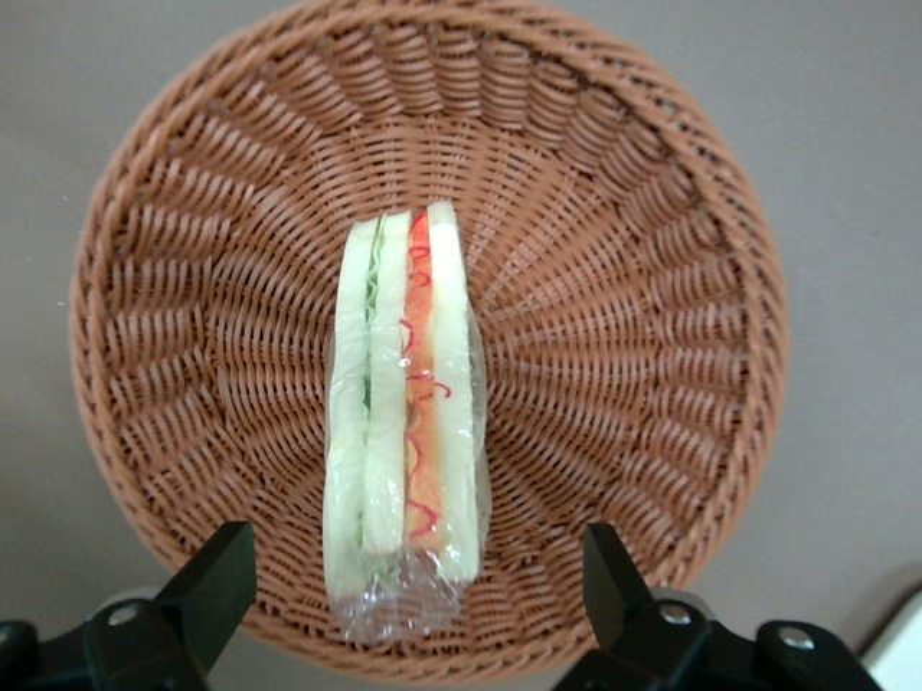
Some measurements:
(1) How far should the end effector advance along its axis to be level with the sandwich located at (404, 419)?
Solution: approximately 1.8 cm
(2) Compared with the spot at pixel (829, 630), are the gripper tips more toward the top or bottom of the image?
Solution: top
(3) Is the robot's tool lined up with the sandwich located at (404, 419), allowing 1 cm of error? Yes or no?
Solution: no
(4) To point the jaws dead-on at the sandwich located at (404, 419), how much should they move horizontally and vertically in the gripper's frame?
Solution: left by 0.7 cm; up by 2.9 cm
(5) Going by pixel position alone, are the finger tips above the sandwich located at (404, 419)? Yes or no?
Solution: no
